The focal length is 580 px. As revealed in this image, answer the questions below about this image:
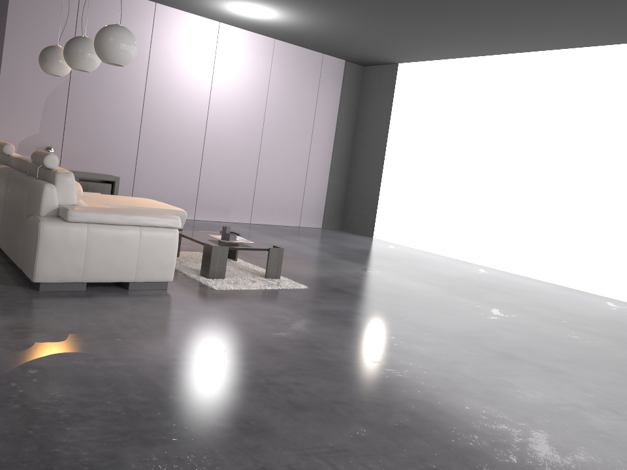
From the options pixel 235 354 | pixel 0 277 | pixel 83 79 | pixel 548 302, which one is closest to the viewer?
pixel 235 354

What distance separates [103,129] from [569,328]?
6.17 m

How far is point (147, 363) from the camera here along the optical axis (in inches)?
106

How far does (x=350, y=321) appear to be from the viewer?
3996 millimetres

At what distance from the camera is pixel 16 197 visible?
4.09 meters

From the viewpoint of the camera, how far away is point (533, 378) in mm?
3300

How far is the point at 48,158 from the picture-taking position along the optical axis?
3.87 meters

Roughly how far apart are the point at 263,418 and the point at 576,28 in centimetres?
603

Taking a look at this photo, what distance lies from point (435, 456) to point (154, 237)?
2519 millimetres

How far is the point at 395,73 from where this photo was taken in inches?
383

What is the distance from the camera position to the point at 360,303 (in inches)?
182

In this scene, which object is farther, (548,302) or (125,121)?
(125,121)

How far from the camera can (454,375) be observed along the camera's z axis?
316 centimetres

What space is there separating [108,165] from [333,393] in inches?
245

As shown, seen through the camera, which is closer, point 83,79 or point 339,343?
point 339,343

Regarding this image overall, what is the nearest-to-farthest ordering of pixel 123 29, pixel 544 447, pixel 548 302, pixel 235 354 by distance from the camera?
pixel 544 447 < pixel 235 354 < pixel 123 29 < pixel 548 302

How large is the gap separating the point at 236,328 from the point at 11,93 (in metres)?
5.35

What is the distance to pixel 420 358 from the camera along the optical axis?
337 cm

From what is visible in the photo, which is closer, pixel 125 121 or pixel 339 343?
pixel 339 343

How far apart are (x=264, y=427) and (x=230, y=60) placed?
24.3 ft

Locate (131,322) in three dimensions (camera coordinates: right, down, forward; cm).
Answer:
(-102, 49, 328)

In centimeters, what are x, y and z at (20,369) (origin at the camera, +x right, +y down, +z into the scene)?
(-121, 55, 244)

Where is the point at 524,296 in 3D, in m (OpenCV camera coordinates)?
(2.21, 0.64, 6.09)
